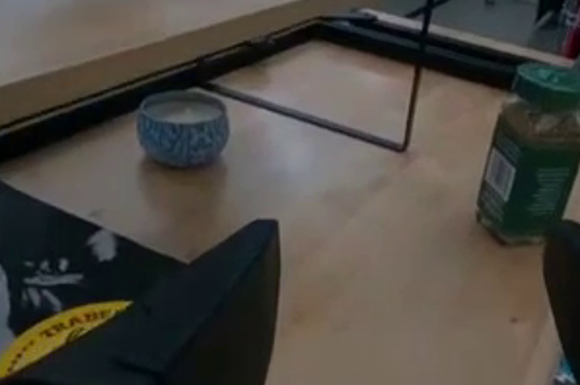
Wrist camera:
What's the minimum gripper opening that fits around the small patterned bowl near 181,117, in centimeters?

6.1 centimeters

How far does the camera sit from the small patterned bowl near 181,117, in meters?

0.427 meters

